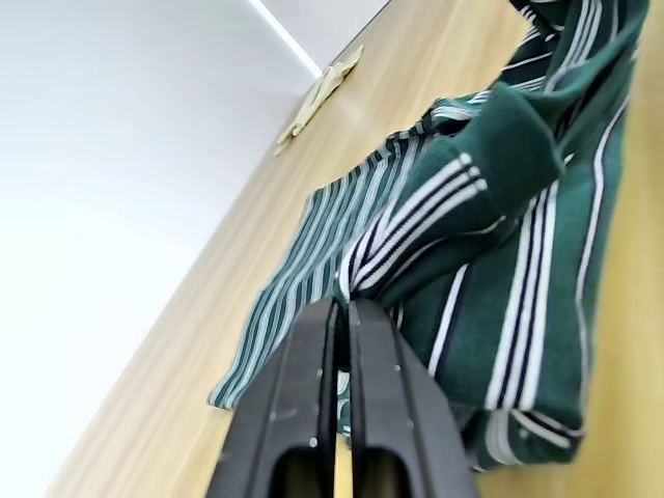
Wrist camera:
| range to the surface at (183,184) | 75.2 cm |
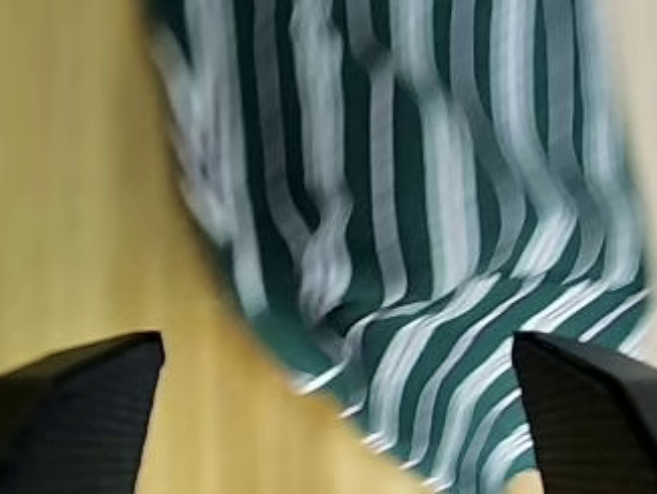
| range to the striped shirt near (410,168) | 20.4 cm |
